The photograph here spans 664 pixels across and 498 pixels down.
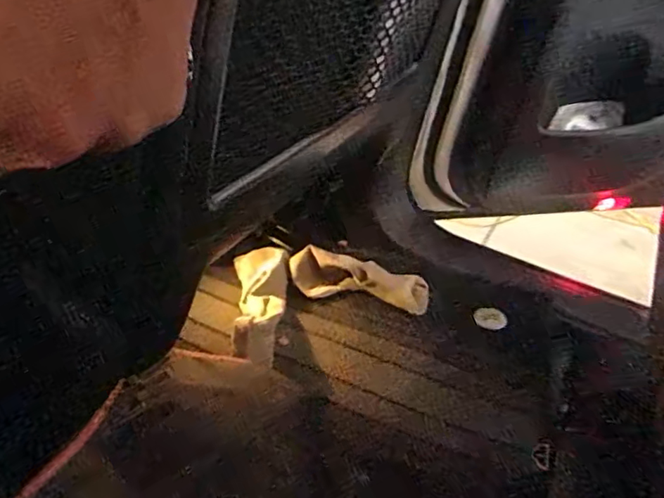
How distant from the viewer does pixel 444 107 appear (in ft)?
2.97

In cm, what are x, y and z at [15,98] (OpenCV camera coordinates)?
(-7.5, -3.6, 12.9)

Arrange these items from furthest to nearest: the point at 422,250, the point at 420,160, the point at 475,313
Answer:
1. the point at 420,160
2. the point at 422,250
3. the point at 475,313

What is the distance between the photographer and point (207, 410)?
56.1cm

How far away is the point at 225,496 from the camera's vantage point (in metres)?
0.51

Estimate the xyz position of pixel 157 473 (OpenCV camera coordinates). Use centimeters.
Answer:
(-15.5, 20.0, 48.6)

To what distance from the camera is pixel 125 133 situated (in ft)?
0.52

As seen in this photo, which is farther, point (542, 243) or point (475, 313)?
point (542, 243)

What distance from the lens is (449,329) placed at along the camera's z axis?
75.9 cm

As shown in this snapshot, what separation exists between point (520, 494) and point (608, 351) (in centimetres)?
25.2

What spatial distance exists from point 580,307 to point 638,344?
0.346 ft

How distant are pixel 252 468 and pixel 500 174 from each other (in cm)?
58.1

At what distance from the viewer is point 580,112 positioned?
36.78 inches

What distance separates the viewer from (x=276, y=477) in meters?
0.54

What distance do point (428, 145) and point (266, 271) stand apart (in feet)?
1.29

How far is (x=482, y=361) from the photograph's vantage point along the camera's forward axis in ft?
2.38

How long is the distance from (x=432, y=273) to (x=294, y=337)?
0.25 meters

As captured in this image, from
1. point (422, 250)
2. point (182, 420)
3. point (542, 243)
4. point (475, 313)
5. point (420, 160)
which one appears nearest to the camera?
point (182, 420)

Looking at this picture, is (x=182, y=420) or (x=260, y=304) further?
(x=260, y=304)

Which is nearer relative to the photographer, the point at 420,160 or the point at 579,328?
the point at 579,328

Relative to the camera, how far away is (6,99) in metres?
0.13

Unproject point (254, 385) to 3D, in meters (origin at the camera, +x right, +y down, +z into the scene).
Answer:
(-0.086, 0.151, 0.606)

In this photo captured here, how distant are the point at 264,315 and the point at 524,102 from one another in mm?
495
